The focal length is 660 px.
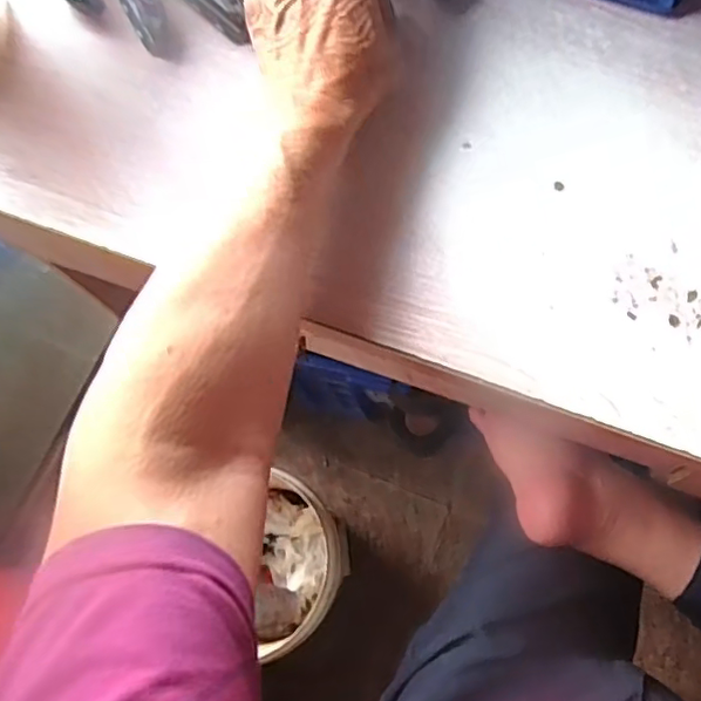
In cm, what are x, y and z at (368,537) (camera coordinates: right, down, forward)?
(3.6, 32.2, 111.6)

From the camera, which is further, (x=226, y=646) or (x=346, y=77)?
(x=346, y=77)

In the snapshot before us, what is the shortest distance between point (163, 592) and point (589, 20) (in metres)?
0.439

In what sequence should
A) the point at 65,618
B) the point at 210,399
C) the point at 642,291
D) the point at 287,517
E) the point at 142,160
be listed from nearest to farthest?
1. the point at 65,618
2. the point at 210,399
3. the point at 642,291
4. the point at 142,160
5. the point at 287,517

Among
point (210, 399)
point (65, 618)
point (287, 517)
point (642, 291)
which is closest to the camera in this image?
point (65, 618)

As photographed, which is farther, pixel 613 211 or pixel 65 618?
pixel 613 211

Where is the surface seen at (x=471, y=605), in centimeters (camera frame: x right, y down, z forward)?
(10.5, 22.0, 54.2)

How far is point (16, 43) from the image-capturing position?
0.514m

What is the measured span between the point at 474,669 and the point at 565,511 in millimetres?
144

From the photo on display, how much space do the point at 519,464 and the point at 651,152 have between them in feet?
0.895

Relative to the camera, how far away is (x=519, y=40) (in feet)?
1.501

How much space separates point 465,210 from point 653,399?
0.166 meters

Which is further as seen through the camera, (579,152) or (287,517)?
(287,517)

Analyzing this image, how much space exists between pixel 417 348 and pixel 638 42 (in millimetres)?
261

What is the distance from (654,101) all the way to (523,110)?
0.087 m

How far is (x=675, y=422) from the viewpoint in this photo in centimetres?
36.2

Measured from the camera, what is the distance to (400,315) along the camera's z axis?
40.9 cm

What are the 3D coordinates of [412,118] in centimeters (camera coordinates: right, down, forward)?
(4.4, -14.8, 45.0)

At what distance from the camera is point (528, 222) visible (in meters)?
0.419

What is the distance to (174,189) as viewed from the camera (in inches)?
17.98

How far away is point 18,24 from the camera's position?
0.520 m

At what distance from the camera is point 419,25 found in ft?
1.551

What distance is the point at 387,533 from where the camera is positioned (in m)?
1.117
